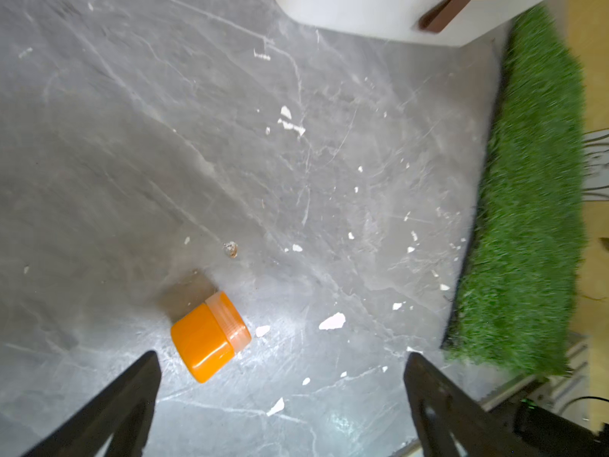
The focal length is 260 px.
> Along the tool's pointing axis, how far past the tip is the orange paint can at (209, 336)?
3.1 cm
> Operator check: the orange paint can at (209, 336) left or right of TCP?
Left
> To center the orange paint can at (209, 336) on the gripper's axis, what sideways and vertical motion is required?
Left by 3.6 cm; down by 2.1 cm
